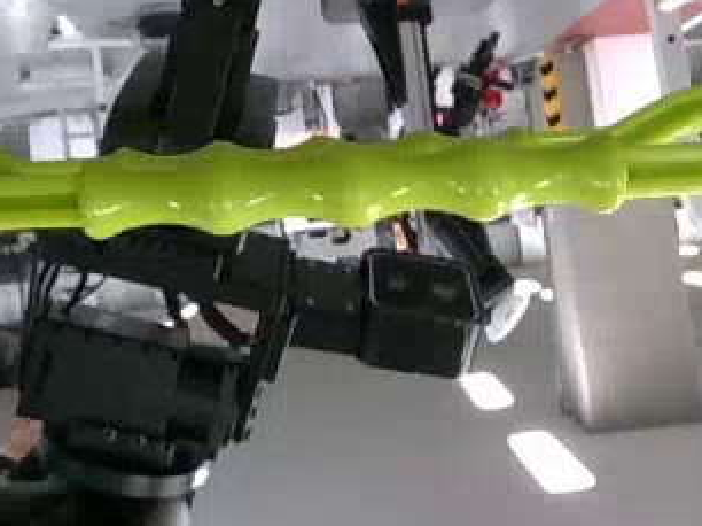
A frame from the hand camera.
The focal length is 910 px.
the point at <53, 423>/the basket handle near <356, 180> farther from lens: The point at <53, 423>
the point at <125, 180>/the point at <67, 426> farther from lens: The point at <67, 426>
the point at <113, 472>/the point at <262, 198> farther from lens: The point at <113, 472>
